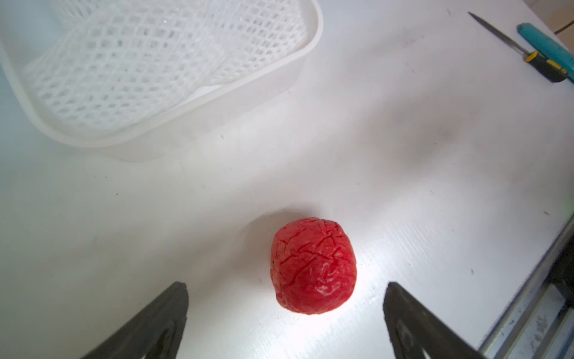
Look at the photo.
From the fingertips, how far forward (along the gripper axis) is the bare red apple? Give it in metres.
around 0.038 m

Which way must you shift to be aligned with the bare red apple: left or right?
right

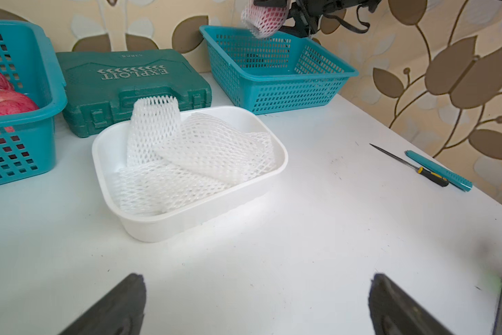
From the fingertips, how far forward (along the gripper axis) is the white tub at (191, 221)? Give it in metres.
around 0.157 m

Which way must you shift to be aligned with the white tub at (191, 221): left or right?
left

